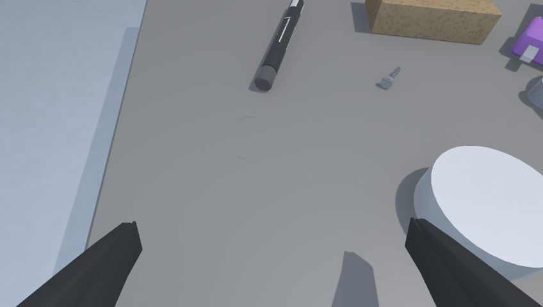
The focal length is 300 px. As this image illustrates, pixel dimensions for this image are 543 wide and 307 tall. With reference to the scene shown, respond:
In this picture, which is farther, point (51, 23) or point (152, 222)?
point (51, 23)

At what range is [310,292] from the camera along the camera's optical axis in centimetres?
10.9

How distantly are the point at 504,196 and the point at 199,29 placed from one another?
0.20m

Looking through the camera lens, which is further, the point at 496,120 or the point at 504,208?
the point at 496,120

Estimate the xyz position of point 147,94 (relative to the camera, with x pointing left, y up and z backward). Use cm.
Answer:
(7.0, 3.3, -16.8)

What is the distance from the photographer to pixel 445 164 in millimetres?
128

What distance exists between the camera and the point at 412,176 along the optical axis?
144mm

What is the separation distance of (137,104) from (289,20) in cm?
11.5

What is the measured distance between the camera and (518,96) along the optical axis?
7.32 inches

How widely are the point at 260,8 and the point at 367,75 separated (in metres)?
0.10

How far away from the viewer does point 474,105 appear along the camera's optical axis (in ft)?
0.58

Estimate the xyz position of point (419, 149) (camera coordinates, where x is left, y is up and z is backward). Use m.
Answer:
(-0.076, 0.002, -0.155)

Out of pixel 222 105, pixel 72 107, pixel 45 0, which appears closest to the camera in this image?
pixel 222 105

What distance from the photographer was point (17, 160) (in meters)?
1.20

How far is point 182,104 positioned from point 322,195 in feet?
0.30

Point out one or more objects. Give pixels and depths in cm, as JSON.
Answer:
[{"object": "pen", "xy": [278, 47], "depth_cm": 18.5}, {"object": "cap", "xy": [486, 207], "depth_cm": 11.6}, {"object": "box", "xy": [434, 19], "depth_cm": 20.8}, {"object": "bolt", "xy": [389, 80], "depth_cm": 17.8}]

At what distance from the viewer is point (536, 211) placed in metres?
0.12

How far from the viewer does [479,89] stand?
0.617 ft
